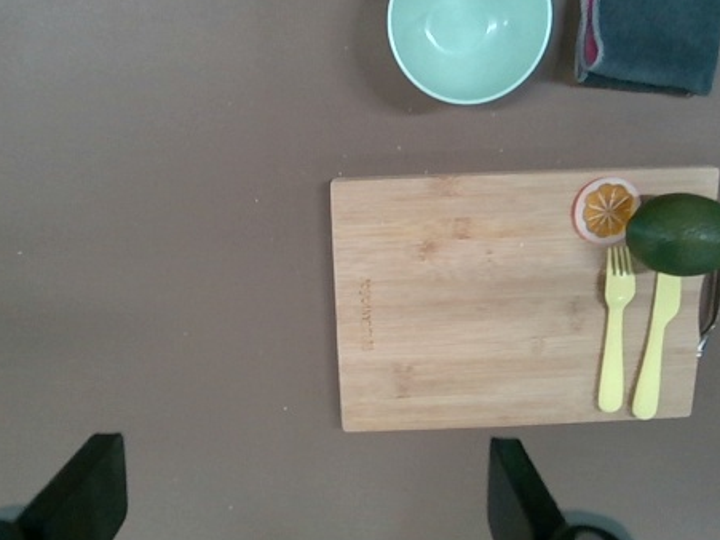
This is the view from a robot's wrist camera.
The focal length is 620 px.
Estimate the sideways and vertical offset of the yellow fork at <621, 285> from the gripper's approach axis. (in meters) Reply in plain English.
The in-plane displacement from the gripper axis to the yellow fork at <621, 285> amounts to 0.246 meters to the right and 0.032 meters down.
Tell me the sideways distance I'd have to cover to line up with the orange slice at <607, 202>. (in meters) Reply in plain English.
The lateral shift required before the jaws line up with the orange slice at <607, 202> is 0.228 meters to the right.
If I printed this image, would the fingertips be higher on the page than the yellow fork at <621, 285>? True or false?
False.
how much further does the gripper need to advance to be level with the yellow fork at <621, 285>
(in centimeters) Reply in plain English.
The forward distance from the fingertips along the gripper's pointing direction to the yellow fork at <621, 285> is 36.2 centimeters.
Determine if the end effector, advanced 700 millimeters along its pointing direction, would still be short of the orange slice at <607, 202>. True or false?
False.
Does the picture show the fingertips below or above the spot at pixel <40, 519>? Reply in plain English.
In the picture, the fingertips are above the spot at pixel <40, 519>.
